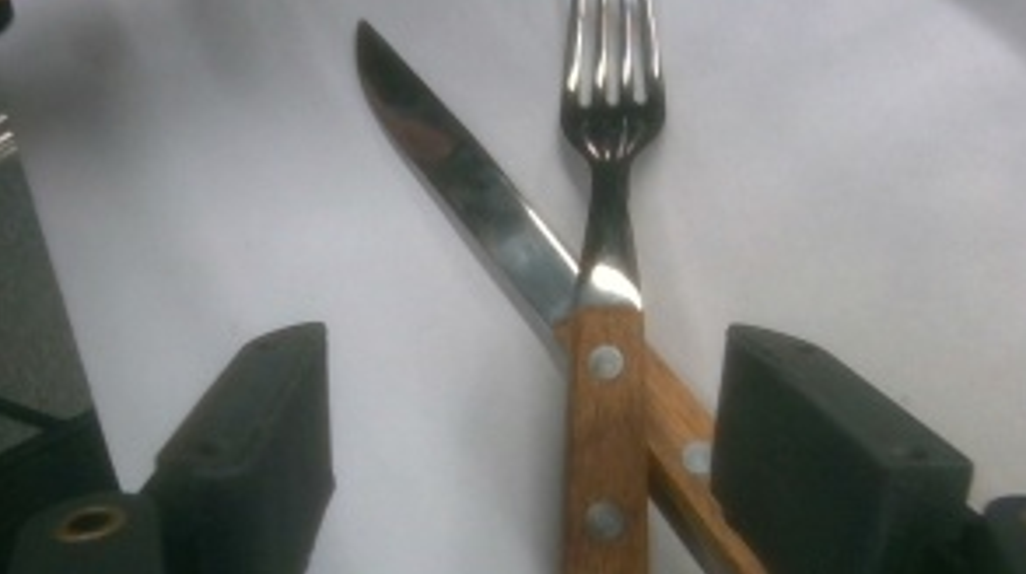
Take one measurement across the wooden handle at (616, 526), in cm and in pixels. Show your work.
True span ≈ 1.3 cm
Edges: (565, 526), (646, 526)
Apparent span = 646 − 565 = 81 px
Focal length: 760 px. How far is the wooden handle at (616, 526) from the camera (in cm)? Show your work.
Distance from the camera = focal length × true span / apparent span = 760 × 1.3 / 81 = 12.2 cm
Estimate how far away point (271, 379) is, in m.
0.085
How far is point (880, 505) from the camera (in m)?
0.067
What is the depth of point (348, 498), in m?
0.151
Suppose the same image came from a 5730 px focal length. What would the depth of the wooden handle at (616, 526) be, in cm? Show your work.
Distance from the camera = focal length × true span / apparent span = 5730 × 1.3 / 81 = 92.0 cm
